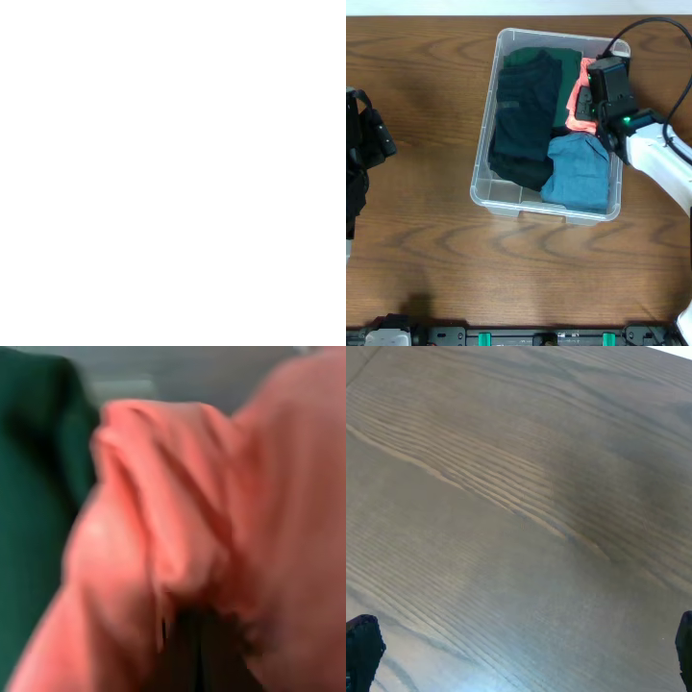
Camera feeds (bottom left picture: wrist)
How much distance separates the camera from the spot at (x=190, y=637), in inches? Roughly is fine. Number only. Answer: 3
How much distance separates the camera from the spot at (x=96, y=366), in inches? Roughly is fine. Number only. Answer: 12
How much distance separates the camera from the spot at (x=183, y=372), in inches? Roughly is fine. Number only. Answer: 11
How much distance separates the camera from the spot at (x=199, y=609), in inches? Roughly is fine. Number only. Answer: 4
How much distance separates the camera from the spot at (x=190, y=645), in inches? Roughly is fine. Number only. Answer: 3
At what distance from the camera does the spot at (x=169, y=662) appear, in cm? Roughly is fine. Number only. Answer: 6
